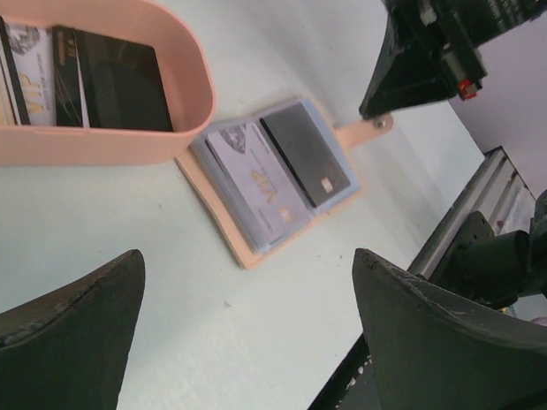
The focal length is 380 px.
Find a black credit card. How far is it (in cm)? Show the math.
Location: (290, 127)
Endpoints: (280, 110), (332, 196)
Apparent size = sqrt((332 - 280)^2 + (196 - 110)^2) = 100 px
Physical size ≈ 8.4 cm
Distance from the camera = focal length * physical size / apparent size = 380 * 8.4 / 100 = 31.9 cm
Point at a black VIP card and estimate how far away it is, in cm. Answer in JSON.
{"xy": [121, 77], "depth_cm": 24.5}
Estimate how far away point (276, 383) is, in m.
0.242
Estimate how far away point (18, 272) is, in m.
0.186
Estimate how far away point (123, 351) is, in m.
0.125
